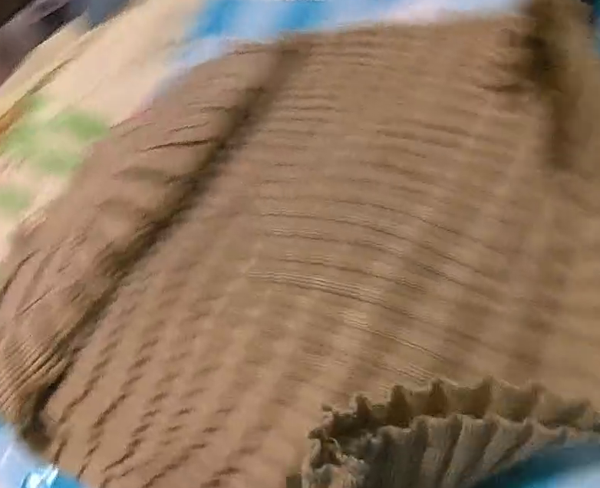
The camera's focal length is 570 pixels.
**Question:** how far away is point (561,384) from the camera in this shot
Use centimeters. Leave out the unit.
**Answer:** 18.2

**Question:** What's the z-distance of point (507,249) from the camera? Use centimeters. Leave out the unit.
**Answer:** 22.8

**Question:** Say the depth of point (146,206). Use centimeters. Leave out the unit.
**Answer:** 35.2

**Question:** quick q: point (492,246) farther from cam than point (281,207)?
**Answer:** No.

**Question:** Find the distance between point (476,51) and the camera. Use centimeters. Leave out the unit.
**Answer:** 31.7

**Question:** Let me know the depth of point (112,53). Use centimeters. Leave out the unit.
**Answer:** 58.8

**Question:** Please estimate how far point (146,206) lies from point (112,53). Use centimeters. Leave out the unit.
**Answer:** 32.3

**Question:** From point (476,51), how far is point (507,249)? Use centimeters. Leave out the unit.
**Answer:** 14.9

